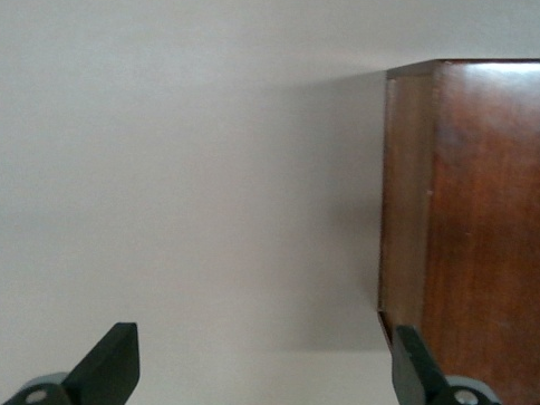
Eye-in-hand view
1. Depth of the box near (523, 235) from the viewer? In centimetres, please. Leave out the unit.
37.5
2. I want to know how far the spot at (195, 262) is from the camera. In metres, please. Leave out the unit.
0.631
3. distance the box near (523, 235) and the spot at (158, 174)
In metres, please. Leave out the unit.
0.448
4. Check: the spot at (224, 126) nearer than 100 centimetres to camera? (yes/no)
yes
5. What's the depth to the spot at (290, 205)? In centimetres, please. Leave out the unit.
60.2
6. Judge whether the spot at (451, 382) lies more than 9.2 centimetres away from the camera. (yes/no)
yes
